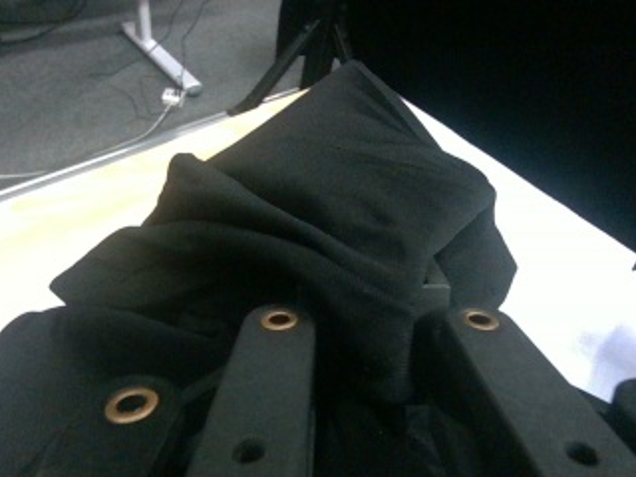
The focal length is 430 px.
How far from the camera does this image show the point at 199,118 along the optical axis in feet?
4.83

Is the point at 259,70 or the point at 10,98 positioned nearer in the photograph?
the point at 10,98

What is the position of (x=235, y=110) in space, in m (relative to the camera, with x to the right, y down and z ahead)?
(-0.286, -0.443, 1.487)

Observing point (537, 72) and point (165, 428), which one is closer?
point (165, 428)

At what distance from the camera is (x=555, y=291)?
1.435 ft

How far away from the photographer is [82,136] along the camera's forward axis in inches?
51.45

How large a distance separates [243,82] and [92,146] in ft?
2.07

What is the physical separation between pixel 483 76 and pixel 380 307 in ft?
3.52

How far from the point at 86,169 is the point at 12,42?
2.396ft

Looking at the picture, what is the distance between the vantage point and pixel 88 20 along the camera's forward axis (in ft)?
5.60

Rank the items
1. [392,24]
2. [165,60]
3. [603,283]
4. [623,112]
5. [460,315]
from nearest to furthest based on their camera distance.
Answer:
[460,315], [603,283], [623,112], [392,24], [165,60]

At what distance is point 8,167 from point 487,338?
143.1 cm

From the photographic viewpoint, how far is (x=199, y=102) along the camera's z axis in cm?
152.4

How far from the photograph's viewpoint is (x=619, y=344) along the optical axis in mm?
411

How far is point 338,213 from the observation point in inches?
3.63

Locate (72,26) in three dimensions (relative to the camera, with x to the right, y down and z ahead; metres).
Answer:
(-0.960, -0.827, 1.664)

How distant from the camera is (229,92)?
1.60m
